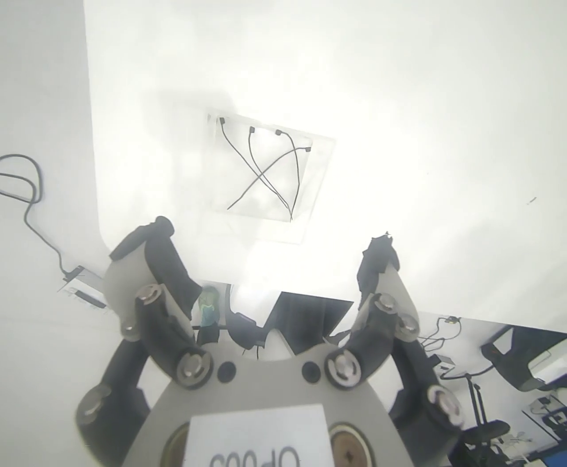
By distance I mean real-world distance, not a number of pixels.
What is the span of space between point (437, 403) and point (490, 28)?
27.1cm

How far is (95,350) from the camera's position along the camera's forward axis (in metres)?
1.23

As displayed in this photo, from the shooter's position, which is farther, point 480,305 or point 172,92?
point 480,305

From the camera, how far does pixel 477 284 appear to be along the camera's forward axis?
0.32 meters

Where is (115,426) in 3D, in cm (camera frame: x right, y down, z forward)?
(-4.8, 6.0, 6.1)

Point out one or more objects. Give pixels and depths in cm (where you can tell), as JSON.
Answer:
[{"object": "clear flat tray", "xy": [319, 150]}, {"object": "white tabletop", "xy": [398, 110], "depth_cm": 18.1}]

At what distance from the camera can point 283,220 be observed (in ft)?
0.72

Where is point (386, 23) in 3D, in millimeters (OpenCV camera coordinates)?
(87, -159, 150)

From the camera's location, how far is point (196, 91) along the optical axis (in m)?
0.15

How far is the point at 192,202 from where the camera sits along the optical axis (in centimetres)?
19.6

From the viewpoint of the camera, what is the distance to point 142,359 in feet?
0.25

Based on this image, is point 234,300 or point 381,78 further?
point 234,300

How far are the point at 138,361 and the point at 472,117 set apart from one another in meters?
0.32

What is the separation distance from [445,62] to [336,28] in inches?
3.97

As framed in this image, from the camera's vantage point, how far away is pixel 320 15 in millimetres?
143

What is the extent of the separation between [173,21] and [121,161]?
0.11 m

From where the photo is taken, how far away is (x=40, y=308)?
1.03 m
